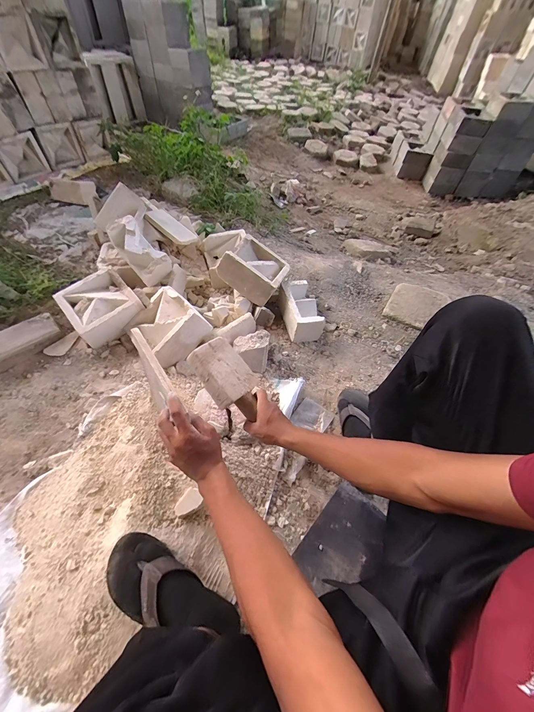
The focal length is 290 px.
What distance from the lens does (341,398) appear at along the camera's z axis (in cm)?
82.5

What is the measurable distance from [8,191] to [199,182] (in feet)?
3.08

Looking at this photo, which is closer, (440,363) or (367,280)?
(440,363)

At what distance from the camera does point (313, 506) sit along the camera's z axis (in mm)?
678

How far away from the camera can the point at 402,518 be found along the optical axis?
1.483 feet

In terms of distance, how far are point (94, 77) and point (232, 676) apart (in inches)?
118.49

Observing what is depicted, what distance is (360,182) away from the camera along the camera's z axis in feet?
7.83

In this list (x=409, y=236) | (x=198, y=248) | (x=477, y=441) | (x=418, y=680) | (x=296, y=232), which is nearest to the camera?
(x=418, y=680)

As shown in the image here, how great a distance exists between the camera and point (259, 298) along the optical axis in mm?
981

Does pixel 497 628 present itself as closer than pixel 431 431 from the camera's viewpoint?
Yes

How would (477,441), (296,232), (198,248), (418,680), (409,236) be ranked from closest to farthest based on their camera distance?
1. (418,680)
2. (477,441)
3. (198,248)
4. (296,232)
5. (409,236)

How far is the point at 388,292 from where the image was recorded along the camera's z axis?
1141 mm

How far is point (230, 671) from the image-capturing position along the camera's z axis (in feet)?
0.82

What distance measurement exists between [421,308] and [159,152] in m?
1.47

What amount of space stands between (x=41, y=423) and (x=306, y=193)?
2.12m

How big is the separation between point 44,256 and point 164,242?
0.51 meters

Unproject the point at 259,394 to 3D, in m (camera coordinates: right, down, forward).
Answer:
(-0.016, 0.083, 0.617)

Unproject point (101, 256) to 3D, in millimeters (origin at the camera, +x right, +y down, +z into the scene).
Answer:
(-593, -358, 1034)

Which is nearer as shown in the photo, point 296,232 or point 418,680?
point 418,680

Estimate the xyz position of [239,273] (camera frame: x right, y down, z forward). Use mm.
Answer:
(-91, -273, 949)

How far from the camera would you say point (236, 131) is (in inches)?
91.63

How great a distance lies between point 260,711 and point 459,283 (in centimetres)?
150.4

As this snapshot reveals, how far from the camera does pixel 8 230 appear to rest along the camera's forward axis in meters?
1.26
